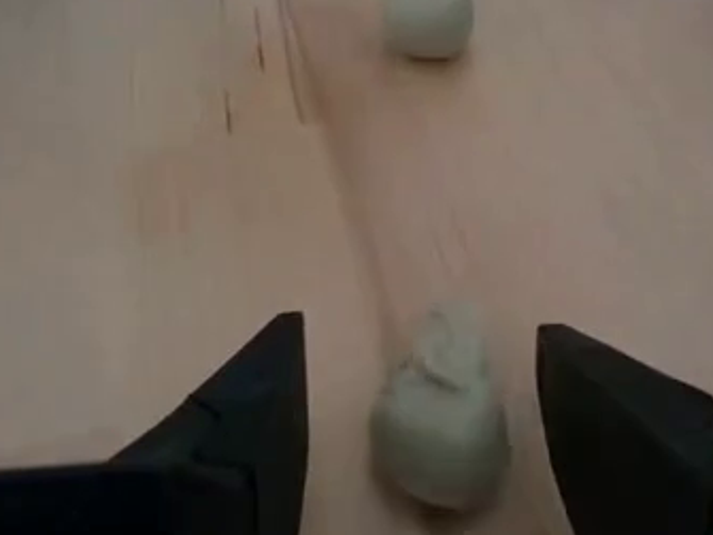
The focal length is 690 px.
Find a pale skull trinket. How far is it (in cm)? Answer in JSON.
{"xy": [439, 429], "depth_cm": 10.4}
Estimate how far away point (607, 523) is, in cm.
8.3
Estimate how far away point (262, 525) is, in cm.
7.3
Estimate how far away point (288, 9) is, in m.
0.191
